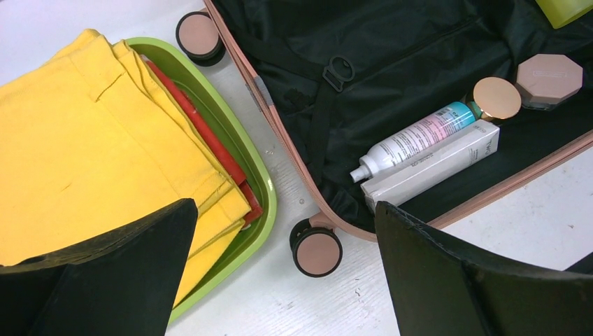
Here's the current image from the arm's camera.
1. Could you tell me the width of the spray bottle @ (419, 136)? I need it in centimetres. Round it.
~3 centimetres
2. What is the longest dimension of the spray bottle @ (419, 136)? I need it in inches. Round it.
~6 inches
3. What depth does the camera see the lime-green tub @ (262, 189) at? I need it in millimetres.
~324 millimetres
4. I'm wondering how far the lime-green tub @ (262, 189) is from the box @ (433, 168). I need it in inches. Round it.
~7 inches
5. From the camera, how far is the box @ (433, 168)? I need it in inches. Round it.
~13 inches
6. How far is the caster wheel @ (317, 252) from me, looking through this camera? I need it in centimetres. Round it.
~33 centimetres
